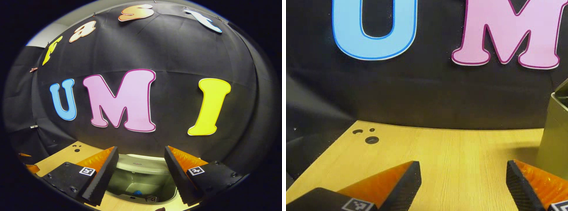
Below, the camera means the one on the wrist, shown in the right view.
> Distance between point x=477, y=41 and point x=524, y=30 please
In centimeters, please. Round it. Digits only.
15
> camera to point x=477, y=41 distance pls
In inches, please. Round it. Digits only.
19
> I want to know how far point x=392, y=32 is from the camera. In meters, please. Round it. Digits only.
0.49
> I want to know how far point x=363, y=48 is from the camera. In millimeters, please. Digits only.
529
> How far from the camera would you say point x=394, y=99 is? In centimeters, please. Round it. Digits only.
64
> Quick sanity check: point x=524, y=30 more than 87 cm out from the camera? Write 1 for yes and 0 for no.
0
